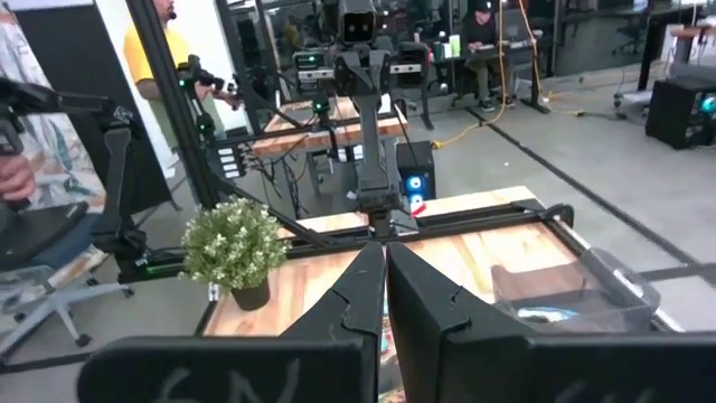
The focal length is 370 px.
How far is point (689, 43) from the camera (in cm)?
295.3
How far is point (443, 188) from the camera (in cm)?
293.3
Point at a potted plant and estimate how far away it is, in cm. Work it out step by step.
Position in the image: (235, 246)
Opposite edges: (187, 229), (276, 267)
Span in the image = sqrt((276 - 187)**2 + (267 - 229)**2) = 97 px
Real span ~ 17.1 cm
Distance = focal length * real span / span in the image = 370 * 17.1 / 97 = 65.2 cm
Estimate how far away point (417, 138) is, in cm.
416.4
